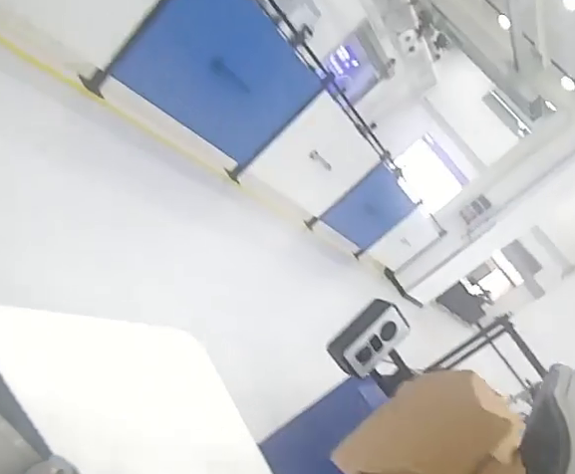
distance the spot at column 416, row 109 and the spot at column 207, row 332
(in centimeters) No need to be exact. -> around 551 cm
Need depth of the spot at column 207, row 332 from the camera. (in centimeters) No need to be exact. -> around 233 cm
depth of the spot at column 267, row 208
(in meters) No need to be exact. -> around 4.69 m
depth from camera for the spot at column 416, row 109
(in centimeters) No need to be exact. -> around 692 cm
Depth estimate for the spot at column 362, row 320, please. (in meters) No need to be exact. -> around 0.40 m
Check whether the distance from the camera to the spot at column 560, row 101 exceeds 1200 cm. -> no
